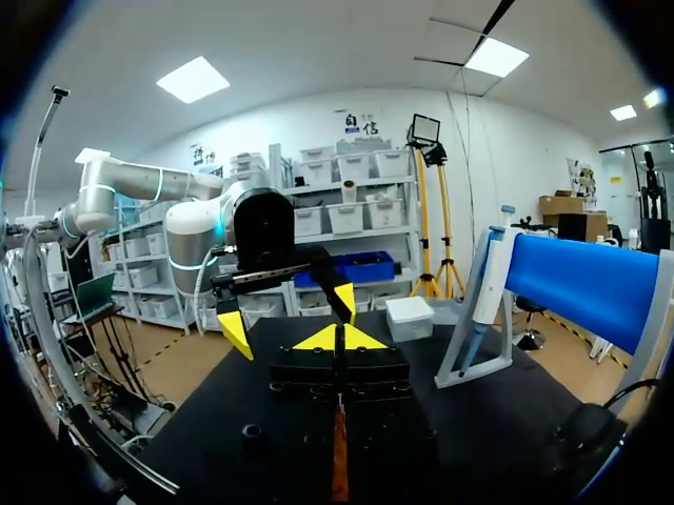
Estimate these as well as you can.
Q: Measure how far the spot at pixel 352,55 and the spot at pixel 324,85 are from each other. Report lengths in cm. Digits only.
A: 60.2
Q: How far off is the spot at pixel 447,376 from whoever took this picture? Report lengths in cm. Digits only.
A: 30.5
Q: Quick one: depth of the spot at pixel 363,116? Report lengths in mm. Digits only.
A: 2194
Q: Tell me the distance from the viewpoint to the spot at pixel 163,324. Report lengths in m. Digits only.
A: 2.168
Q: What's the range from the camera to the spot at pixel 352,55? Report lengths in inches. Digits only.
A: 59.7
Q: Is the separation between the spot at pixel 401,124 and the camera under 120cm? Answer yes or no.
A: No.
